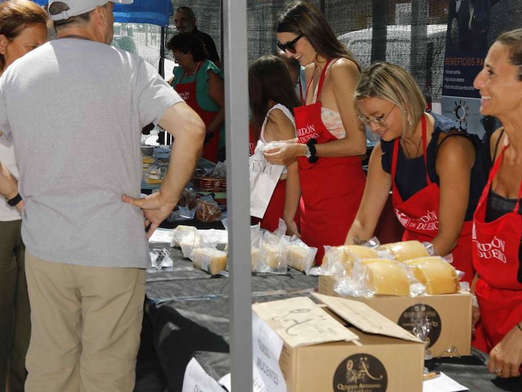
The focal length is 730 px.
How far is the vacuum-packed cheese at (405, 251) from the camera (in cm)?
214.8
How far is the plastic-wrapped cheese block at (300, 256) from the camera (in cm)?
274.0
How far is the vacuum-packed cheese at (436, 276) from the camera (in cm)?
196.2
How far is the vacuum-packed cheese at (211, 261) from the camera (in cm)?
272.9
